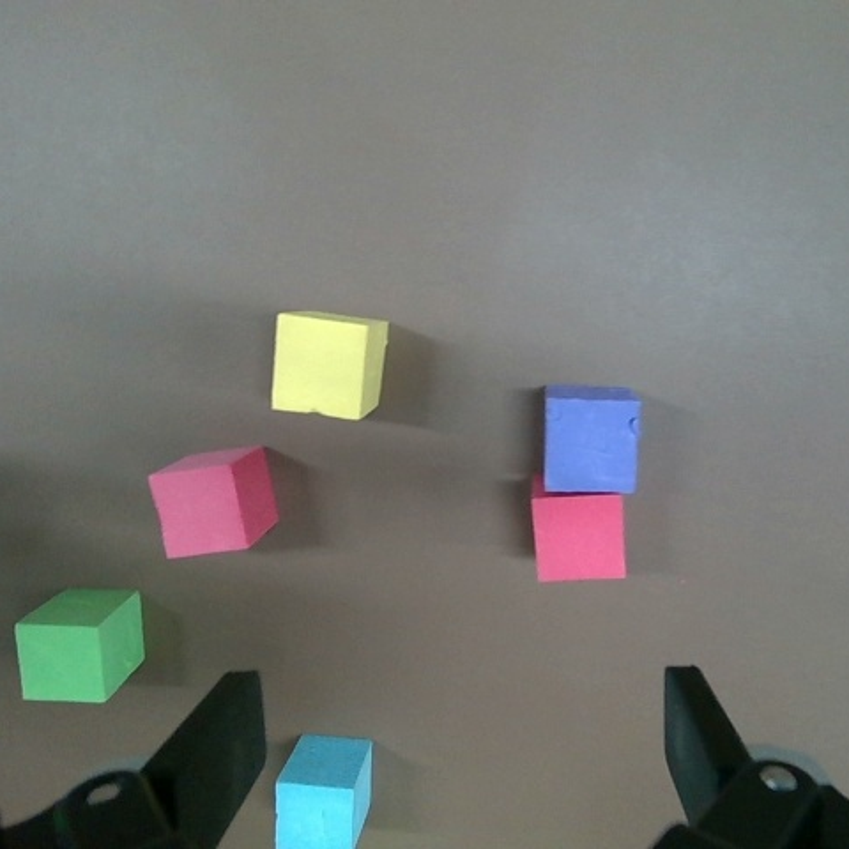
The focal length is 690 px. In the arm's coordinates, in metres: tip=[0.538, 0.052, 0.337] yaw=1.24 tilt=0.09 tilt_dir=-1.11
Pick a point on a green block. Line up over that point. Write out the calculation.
Green block: at (84, 641)
Going straight down, the gripper lands at: (521, 424)
Gap right in the image ≈ -0.306 m
Gap up in the image ≈ -0.142 m
Image right, in the arm's axes = (cos(yaw), sin(yaw)) = (cos(1.24), sin(1.24)) = (0.325, 0.946)
Image up, in the arm's axes = (-sin(yaw), cos(yaw)) = (-0.946, 0.325)
Move = gap right × image right + gap up × image up = -0.306 × (0.325, 0.946) + (-0.142) × (-0.946, 0.325) = (0.035, -0.336) m
Goal = tip + move = (0.538, 0.052) + (0.035, -0.336) = (0.573, -0.284) m
Distance to move = √(0.035² + (-0.336)²) = 0.338 m
Lined up to begin with (within 0.02 m)? 0.338 ≥ 0.02, so no
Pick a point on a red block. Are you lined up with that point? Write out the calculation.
Red block: at (579, 526)
Going straight down, the gripper lands at: (521, 424)
Gap right in the image ≈ 0.040 m
Gap up in the image ≈ -0.057 m
Image right, in the arm's axes = (cos(yaw), sin(yaw)) = (cos(1.24), sin(1.24)) = (0.325, 0.946)
Image up, in the arm's axes = (-sin(yaw), cos(yaw)) = (-0.946, 0.325)
Move = gap right × image right + gap up × image up = 0.040 × (0.325, 0.946) + (-0.057) × (-0.946, 0.325) = (0.067, 0.019) m
Goal = tip + move = (0.538, 0.052) + (0.067, 0.019) = (0.605, 0.071) m
Distance to move = √(0.067² + 0.019²) = 0.070 m
Lined up (within 0.02 m)? 0.070 ≥ 0.02, so no
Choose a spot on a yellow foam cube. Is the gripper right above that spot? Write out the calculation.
Yellow foam cube: at (326, 354)
Going straight down, the gripper lands at: (521, 424)
Gap right in the image ≈ -0.121 m
Gap up in the image ≈ 0.056 m
Image right, in the arm's axes = (cos(yaw), sin(yaw)) = (cos(1.24), sin(1.24)) = (0.325, 0.946)
Image up, in the arm's axes = (-sin(yaw), cos(yaw)) = (-0.946, 0.325)
Move = gap right × image right + gap up × image up = -0.121 × (0.325, 0.946) + 0.056 × (-0.946, 0.325) = (-0.092, -0.096) m
Goal = tip + move = (0.538, 0.052) + (-0.092, -0.096) = (0.446, -0.044) m
Distance to move = √((-0.092)² + (-0.096)²) = 0.133 m
Lined up (within 0.02 m)? 0.133 ≥ 0.02, so no
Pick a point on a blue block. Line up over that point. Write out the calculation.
Blue block: at (322, 787)
Going straight down, the gripper lands at: (521, 424)
Gap right in the image ≈ -0.146 m
Gap up in the image ≈ -0.261 m
Image right, in the arm's axes = (cos(yaw), sin(yaw)) = (cos(1.24), sin(1.24)) = (0.325, 0.946)
Image up, in the arm's axes = (-sin(yaw), cos(yaw)) = (-0.946, 0.325)
Move = gap right × image right + gap up × image up = -0.146 × (0.325, 0.946) + (-0.261) × (-0.946, 0.325) = (0.199, -0.223) m
Goal = tip + move = (0.538, 0.052) + (0.199, -0.223) = (0.737, -0.171) m
Distance to move = √(0.199² + (-0.223)²) = 0.299 m
Lined up to begin with (within 0.02 m)? 0.299 ≥ 0.02, so no
